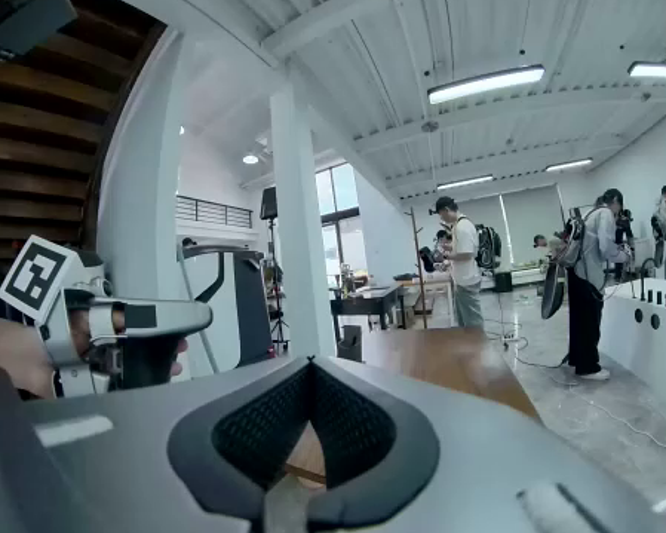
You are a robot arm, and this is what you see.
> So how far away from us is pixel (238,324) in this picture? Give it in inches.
53.6 inches
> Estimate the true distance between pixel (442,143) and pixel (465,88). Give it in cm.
172.8 centimeters
